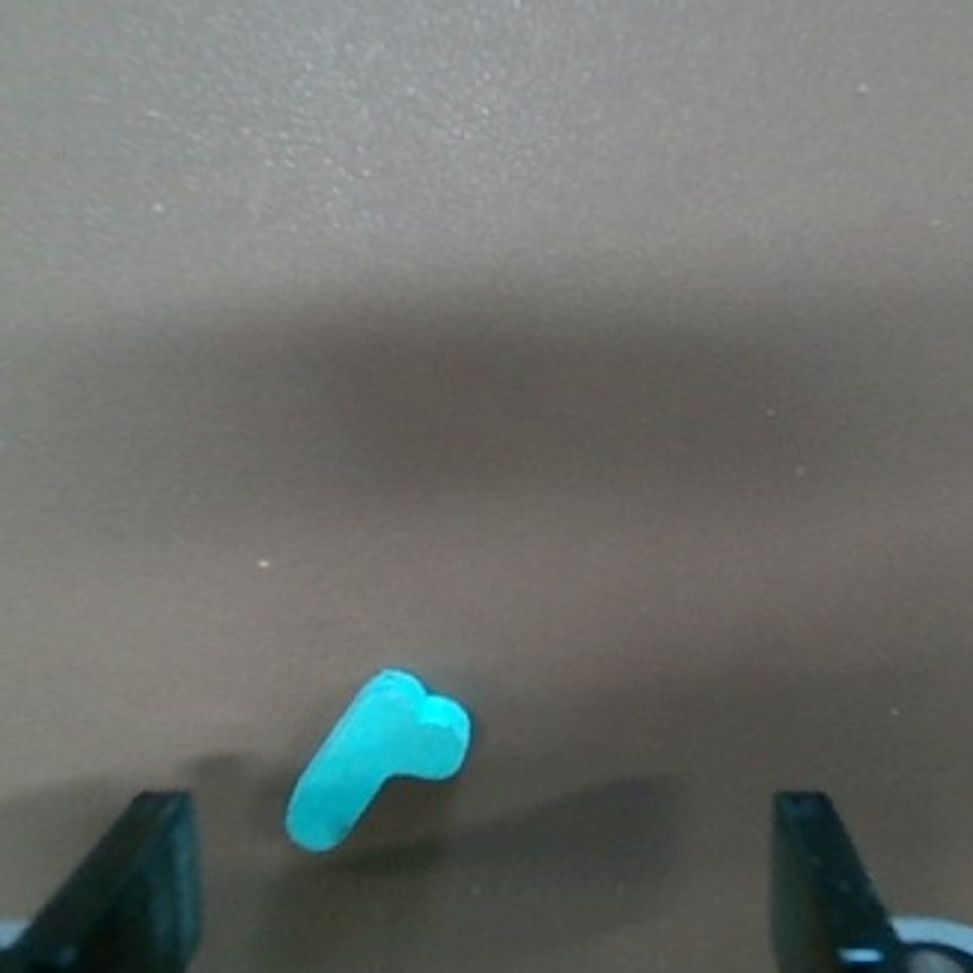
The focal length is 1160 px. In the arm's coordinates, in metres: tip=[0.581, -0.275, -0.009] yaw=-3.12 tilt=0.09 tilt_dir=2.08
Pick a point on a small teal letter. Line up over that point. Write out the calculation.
Small teal letter: at (376, 757)
Spot straight below the gripper: (484, 829)
Gap right in the picture ≈ -0.015 m
Gap up in the picture ≈ 0.015 m
Picture right, in the arm's axes = (cos(yaw), sin(yaw)) = (cos(-3.12), sin(-3.12)) = (-1.000, -0.022)
Picture up, in the arm's axes = (-sin(yaw), cos(yaw)) = (0.022, -1.000)
Move = gap right × picture right + gap up × picture up = -0.015 × (-1.000, -0.022) + 0.015 × (0.022, -1.000) = (0.015, -0.015) m
New position = tip + move = (0.581, -0.275) + (0.015, -0.015) = (0.596, -0.290) m
Distance to move = √(0.015² + (-0.015)²) = 0.021 m
Lined up before the move (within 0.02 m)? 0.021 ≥ 0.02, so no
